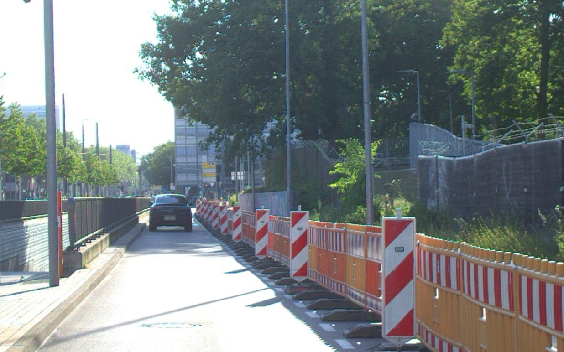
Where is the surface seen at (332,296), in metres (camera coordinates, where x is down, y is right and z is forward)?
(1.74, 0.74, 22.70)

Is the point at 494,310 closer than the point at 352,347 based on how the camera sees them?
Yes

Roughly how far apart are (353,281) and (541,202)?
327 inches

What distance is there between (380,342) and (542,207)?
13227 millimetres

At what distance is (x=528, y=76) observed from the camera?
226ft

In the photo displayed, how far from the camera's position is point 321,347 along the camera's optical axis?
51.6ft

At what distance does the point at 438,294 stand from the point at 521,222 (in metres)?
15.5

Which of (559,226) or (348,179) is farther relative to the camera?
(348,179)

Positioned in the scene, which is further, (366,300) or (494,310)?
(366,300)

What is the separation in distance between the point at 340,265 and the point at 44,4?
237 inches

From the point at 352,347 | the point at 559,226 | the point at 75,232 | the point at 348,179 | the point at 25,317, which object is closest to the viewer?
the point at 352,347

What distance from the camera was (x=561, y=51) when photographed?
236 ft

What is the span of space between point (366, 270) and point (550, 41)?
50.6m

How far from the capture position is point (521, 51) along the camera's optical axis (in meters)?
70.1

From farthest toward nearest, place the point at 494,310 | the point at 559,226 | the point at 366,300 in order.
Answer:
1. the point at 559,226
2. the point at 366,300
3. the point at 494,310

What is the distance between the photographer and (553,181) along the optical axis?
28.0 m

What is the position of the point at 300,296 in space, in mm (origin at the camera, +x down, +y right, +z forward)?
(1854, 295, 24121)

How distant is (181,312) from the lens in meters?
20.5

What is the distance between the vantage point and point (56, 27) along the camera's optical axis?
77.3 ft

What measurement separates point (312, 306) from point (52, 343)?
22.8ft

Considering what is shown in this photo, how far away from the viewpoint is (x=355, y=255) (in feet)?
68.7

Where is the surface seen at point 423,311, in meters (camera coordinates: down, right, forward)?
(1.16, 1.22, 13.54)

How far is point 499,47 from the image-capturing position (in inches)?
2749
